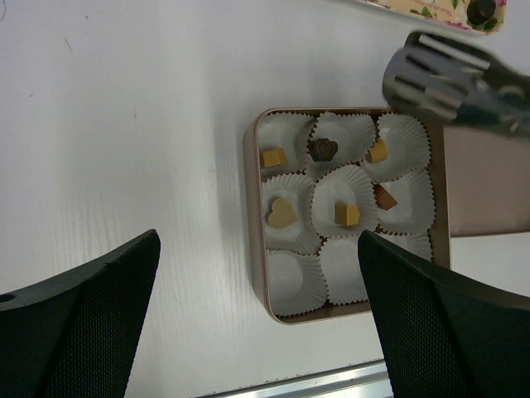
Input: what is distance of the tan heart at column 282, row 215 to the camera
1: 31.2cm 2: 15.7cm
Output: 1
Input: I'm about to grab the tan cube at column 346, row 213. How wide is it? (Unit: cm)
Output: 2.4cm
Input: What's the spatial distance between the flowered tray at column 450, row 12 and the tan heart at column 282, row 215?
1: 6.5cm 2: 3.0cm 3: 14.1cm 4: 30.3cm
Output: 4
